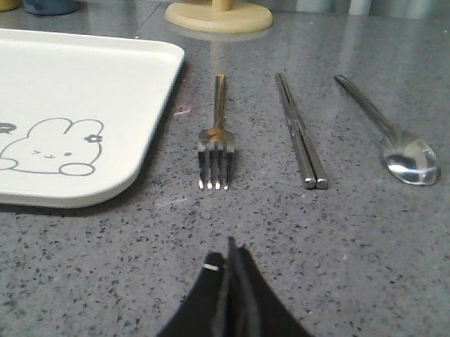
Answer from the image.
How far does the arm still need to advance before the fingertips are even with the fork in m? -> 0.15 m or so.
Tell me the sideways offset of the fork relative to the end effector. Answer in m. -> 0.01 m to the left.
